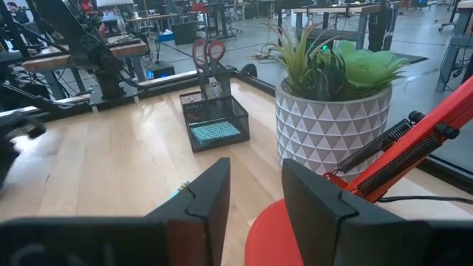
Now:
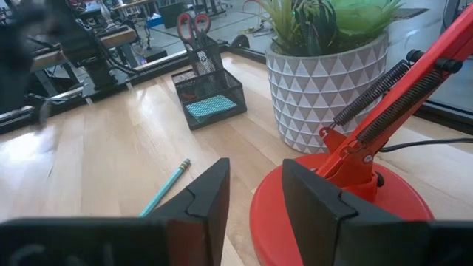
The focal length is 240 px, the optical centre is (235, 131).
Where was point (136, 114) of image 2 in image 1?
[140, 129]
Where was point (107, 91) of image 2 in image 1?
[114, 102]
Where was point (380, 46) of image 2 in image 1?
[384, 99]
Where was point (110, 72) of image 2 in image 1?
[120, 83]
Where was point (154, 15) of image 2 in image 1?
[167, 31]
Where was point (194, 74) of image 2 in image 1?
[202, 97]
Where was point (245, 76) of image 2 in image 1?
[251, 104]
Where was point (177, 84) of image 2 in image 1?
[184, 105]
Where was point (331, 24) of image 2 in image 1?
[340, 74]
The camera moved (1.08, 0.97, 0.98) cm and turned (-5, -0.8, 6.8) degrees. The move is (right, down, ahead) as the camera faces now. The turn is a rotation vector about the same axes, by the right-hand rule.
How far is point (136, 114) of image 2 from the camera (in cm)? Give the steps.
In image 1: (140, 129)
Lens distortion: small
With the camera's turn undone = (140, 129) rotated by (5, 0.8, -6.8) degrees = (143, 119)
Shift in x = 143 - 136 = 7 px, too small to triangulate
Depth by eye ≈ 49.6 cm
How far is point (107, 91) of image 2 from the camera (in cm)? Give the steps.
In image 1: (114, 102)
Lens distortion: small
With the camera's turn undone = (114, 102) rotated by (5, 0.8, -6.8) degrees = (113, 95)
Shift in x = 113 - 107 = 6 px, too small to triangulate
Depth by eye ≈ 61.4 cm
